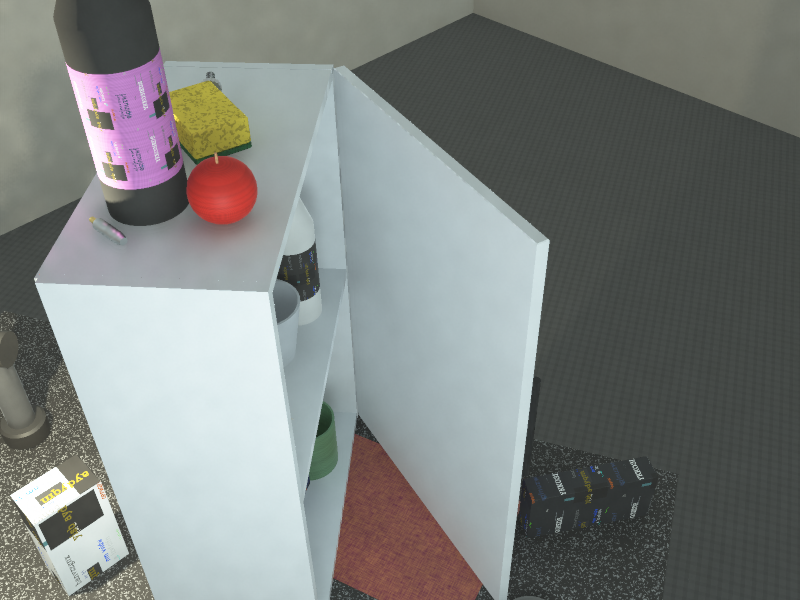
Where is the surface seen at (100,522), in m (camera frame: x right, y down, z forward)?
(-0.395, 0.293, 1.179)

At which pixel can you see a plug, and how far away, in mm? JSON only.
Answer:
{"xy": [108, 231], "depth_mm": 788}

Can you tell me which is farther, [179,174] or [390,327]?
[390,327]

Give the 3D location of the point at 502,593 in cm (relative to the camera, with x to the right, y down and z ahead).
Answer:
(13.4, 38.3, 116.8)

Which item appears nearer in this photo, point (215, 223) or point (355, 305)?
point (215, 223)

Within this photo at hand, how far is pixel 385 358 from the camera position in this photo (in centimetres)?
122.7

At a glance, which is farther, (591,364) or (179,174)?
(591,364)

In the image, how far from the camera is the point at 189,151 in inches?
34.84

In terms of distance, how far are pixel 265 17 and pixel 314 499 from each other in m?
2.834

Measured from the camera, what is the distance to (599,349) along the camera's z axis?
2.791 m

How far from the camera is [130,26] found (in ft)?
2.287

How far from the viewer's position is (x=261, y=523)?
0.963 m

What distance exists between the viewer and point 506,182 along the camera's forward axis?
137.21 inches

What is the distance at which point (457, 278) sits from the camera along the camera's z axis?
0.943 m

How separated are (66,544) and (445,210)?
26.39 inches

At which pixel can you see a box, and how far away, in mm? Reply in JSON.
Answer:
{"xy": [587, 496], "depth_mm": 1222}

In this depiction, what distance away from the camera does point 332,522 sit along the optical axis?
50.01 inches

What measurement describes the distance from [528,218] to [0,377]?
7.553 feet

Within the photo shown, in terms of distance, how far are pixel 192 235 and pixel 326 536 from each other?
23.77 inches
